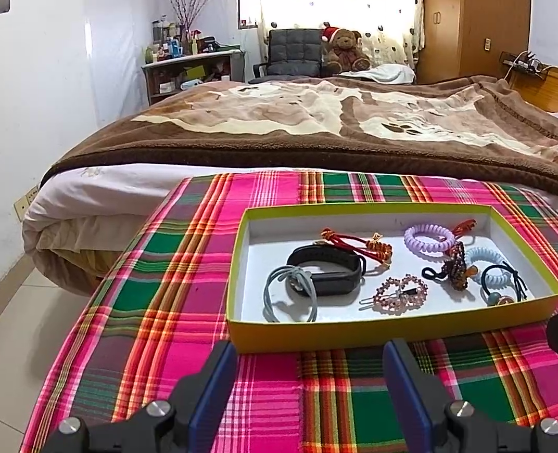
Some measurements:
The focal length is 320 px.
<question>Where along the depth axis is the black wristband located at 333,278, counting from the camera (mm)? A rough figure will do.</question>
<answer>Roughly 242 mm.</answer>
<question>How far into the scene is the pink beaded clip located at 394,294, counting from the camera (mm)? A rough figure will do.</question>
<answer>That's 244 mm.</answer>
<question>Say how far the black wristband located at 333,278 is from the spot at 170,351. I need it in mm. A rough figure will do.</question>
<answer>About 136 mm.</answer>
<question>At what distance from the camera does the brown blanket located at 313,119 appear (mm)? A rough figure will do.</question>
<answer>Roughly 956 mm.</answer>
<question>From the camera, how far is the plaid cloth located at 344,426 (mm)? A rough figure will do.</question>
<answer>Roughly 159 mm.</answer>
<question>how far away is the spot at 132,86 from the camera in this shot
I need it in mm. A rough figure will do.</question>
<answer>Depth: 2035 mm.</answer>
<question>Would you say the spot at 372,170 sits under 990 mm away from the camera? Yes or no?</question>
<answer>Yes</answer>
